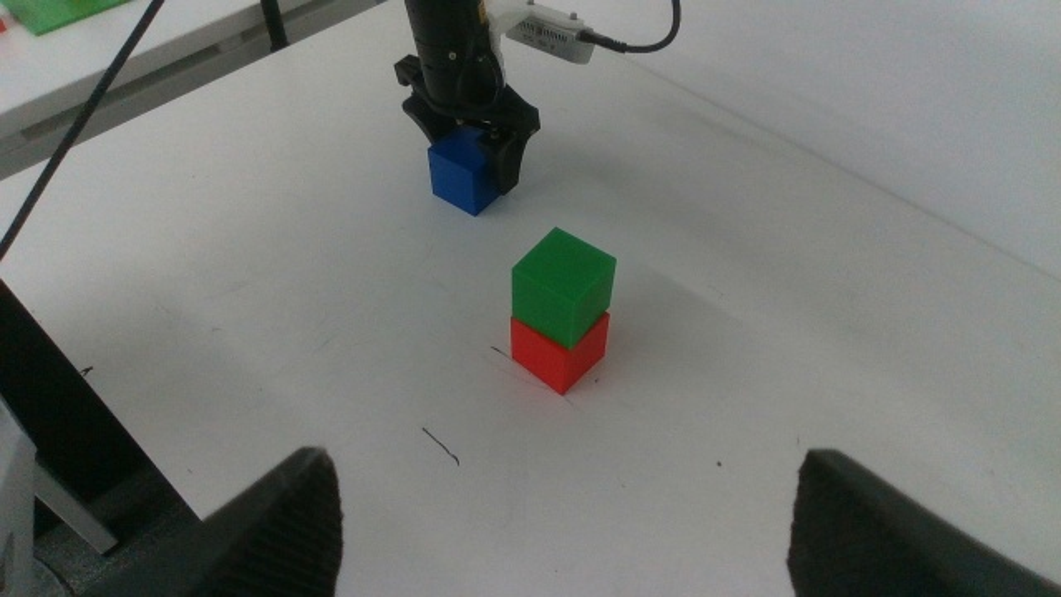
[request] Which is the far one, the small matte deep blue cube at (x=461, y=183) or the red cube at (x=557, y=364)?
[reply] small matte deep blue cube
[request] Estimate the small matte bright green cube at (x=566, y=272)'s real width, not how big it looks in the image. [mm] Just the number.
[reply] 68
